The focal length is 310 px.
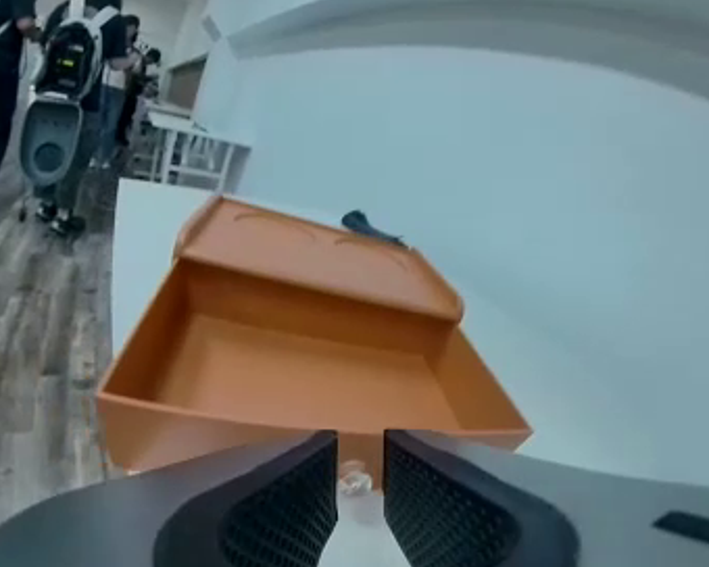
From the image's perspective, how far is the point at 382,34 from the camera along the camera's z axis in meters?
0.991

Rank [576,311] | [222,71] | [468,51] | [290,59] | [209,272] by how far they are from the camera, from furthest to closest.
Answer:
[222,71] → [290,59] → [468,51] → [576,311] → [209,272]

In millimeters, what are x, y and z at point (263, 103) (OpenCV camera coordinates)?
(-557, -1102, 1724)

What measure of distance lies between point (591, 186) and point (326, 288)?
0.641 meters

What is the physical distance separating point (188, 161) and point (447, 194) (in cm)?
163.6

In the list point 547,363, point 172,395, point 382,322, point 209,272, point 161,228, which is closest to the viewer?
point 172,395

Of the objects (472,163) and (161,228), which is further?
(472,163)

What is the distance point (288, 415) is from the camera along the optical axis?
0.671ft

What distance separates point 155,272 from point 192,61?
4845 millimetres

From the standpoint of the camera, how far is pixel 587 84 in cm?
52.9

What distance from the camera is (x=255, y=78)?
6.099ft

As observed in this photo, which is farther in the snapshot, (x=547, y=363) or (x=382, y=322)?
(x=547, y=363)

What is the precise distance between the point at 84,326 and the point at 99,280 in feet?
1.211

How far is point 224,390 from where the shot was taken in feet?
0.661

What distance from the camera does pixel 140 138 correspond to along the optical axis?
3598 mm

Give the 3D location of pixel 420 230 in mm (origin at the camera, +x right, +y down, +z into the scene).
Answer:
(192, -156, 900)

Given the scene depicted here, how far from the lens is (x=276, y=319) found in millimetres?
258

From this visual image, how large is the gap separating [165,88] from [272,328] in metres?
7.335

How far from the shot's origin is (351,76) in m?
1.125

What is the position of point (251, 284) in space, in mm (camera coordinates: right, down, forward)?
(-79, 1, 234)

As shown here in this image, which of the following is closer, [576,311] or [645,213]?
[645,213]

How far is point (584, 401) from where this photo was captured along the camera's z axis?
37.1cm

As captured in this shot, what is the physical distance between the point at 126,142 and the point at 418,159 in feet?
15.070
